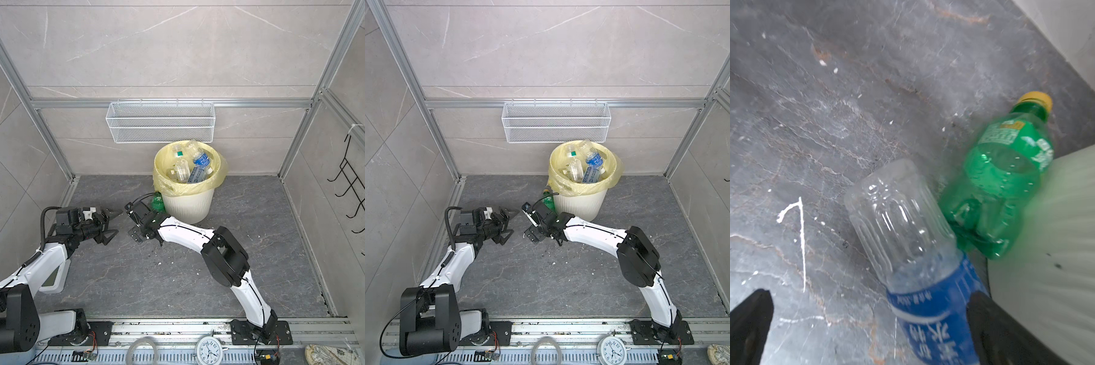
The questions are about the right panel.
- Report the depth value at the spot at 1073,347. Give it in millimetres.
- Depth: 146 mm.
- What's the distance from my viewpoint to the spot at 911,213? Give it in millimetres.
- About 130 mm from the camera.
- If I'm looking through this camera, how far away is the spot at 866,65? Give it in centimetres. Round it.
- The depth is 21 cm.
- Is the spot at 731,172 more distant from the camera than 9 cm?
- Yes.
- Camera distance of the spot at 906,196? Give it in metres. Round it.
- About 0.13 m.
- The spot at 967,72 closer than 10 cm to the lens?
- No.
